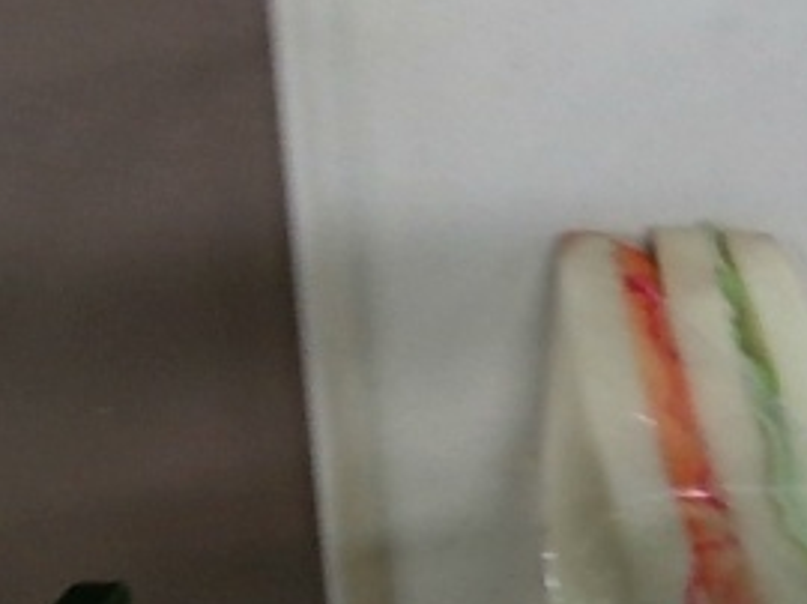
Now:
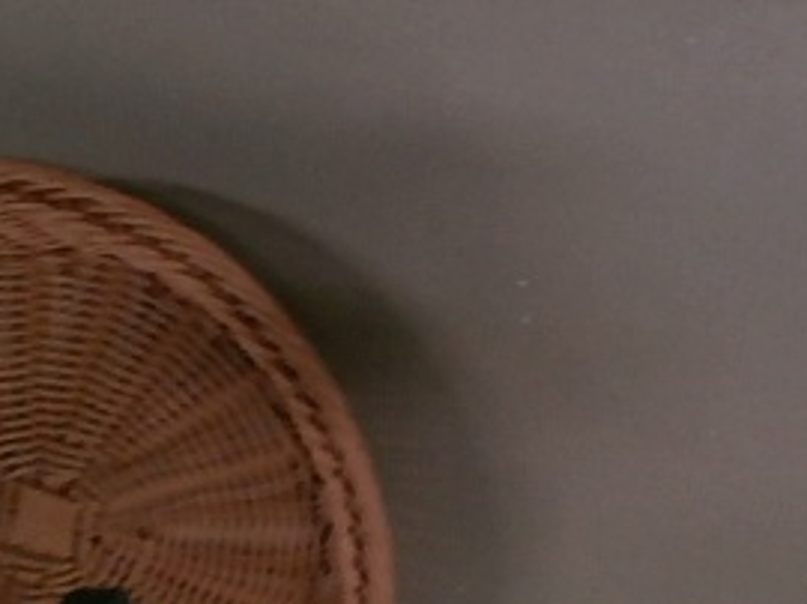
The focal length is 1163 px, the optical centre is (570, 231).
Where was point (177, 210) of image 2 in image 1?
out of view
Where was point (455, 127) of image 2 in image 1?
out of view
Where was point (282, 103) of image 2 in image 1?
out of view
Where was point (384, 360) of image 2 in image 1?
out of view
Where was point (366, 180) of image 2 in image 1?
out of view
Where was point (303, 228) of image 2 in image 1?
out of view
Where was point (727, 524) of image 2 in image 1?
out of view
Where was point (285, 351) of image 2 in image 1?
out of view
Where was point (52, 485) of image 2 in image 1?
out of view
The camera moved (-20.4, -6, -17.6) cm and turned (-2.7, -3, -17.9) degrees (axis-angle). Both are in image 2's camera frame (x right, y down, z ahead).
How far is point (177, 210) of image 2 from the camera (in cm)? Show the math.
Match in image 1: out of view, so can't triangulate
Depth by eye ~ 44.9 cm
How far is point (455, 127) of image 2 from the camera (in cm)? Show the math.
Match in image 1: out of view, so can't triangulate
Depth by eye ~ 43.4 cm
